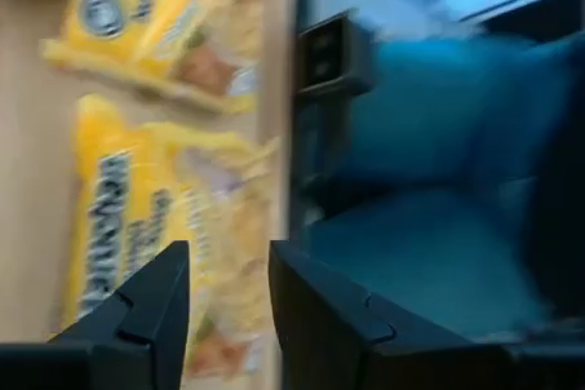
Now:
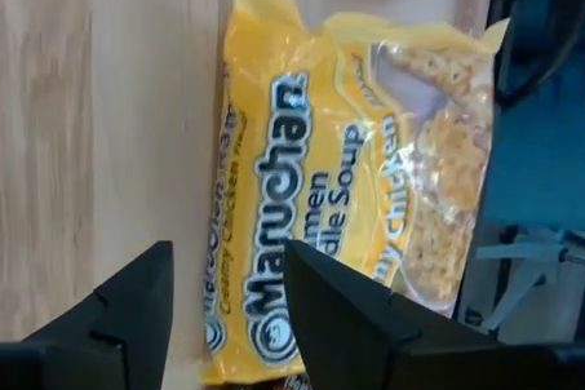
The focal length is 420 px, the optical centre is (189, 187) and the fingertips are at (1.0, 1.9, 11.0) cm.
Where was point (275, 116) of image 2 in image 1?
[103, 180]
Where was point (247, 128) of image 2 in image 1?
[82, 189]
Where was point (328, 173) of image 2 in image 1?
[142, 222]
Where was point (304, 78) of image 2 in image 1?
[126, 157]
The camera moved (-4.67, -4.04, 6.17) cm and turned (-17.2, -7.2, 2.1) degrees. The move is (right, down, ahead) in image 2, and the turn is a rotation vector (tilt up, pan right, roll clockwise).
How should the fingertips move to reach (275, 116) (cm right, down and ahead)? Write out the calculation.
Match in image 1: (103, 180)
Lens distortion: small
Corrected for the turn = (103, 180) rotated by (17.2, 7.2, -2.1) degrees = (152, 53)
Shift in x = 152 - 275 = -123 px
Pixels from centre = 152 - 189 = -37 px
Depth = (focal length * move right - pixels from centre * move ahead) / shift = (420 * (-4.67) - (-37) * 6.17) / (-123) = (-1961.4 - (-228.29)) / (-123) = -1733.11 / (-123) = 14.1 cm
Right of the camera = (x - centre x) * depth / focal length = (275 - 189) * 14.1 / 420 = 2.9 cm
Down from the camera = (y - centre y) * depth / focal length = (116 - 187) * 14.1 / 420 = -2.4 cm
Offset = (right, down, depth) - fingertips = (2.9, -2.4, 14.1) - (1.0, 1.9, 11.0) = (1.9, -4.3, 3.1) cm
Between the fingers? no
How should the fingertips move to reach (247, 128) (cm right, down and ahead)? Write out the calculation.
Match in image 1: (82, 189)
Lens distortion: small
Corrected for the turn = (82, 189) rotated by (17.2, 7.2, -2.1) degrees = (132, 64)
Shift in x = 132 - 247 = -115 px
Pixels from centre = 132 - 189 = -57 px
Depth = (focal length * move right - pixels from centre * move ahead) / shift = (420 * (-4.67) - (-57) * 6.17) / (-115) = (-1961.4 - (-351.69)) / (-115) = -1609.71 / (-115) = 14.0 cm
Right of the camera = (x - centre x) * depth / focal length = (247 - 189) * 14.0 / 420 = 1.9 cm
Down from the camera = (y - centre y) * depth / focal length = (128 - 187) * 14.0 / 420 = -2.0 cm
Offset = (right, down, depth) - fingertips = (1.9, -2.0, 14.0) - (1.0, 1.9, 11.0) = (0.9, -3.9, 3.0) cm
Between the fingers? no
